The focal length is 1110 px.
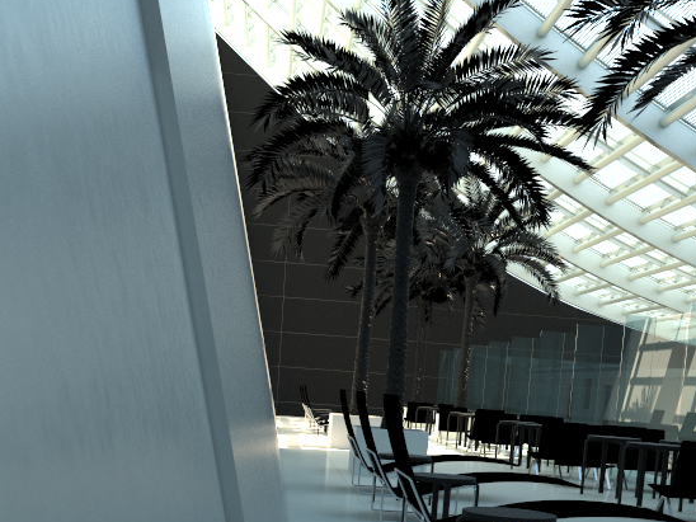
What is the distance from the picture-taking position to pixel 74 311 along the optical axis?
463 mm

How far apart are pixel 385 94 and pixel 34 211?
15.0m

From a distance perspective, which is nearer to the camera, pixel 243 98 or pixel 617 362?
pixel 617 362

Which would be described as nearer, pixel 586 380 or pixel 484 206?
pixel 586 380

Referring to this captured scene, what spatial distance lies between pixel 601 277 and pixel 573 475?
1727 centimetres

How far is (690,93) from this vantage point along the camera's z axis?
70.4 ft

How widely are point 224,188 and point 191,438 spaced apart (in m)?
2.90

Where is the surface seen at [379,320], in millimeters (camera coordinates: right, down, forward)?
(1118, 2131, 40460)

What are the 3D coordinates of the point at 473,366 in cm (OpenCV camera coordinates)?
(362, 301, 3228)

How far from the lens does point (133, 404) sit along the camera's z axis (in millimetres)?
599

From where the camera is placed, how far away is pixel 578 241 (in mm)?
34554

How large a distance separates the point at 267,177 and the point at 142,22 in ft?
46.2

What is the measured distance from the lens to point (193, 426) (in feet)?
3.25

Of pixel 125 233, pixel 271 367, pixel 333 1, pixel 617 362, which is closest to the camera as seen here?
pixel 125 233

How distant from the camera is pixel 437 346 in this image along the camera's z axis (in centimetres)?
4051

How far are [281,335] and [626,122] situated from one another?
66.0 ft

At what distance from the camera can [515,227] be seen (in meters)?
28.8

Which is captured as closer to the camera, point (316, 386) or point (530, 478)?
point (530, 478)

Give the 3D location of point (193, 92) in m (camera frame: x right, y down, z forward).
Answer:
(-0.27, -0.29, 2.05)

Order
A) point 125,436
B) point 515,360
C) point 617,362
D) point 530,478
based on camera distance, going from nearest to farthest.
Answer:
1. point 125,436
2. point 530,478
3. point 617,362
4. point 515,360

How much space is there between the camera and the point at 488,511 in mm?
6373

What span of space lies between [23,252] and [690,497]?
1172 cm

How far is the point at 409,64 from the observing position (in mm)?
15423
